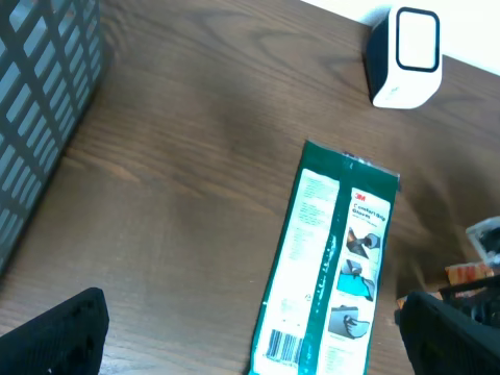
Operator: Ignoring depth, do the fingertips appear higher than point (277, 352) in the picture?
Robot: Yes.
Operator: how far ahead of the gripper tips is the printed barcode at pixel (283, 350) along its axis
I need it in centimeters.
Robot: Estimated 17.8 cm.
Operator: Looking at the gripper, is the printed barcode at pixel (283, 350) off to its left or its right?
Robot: Should be right.
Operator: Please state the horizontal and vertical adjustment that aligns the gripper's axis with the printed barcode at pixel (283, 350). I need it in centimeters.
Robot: It's 3.3 cm to the right and 24.4 cm down in the gripper's frame.
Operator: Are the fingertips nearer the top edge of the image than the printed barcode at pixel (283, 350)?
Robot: Yes.
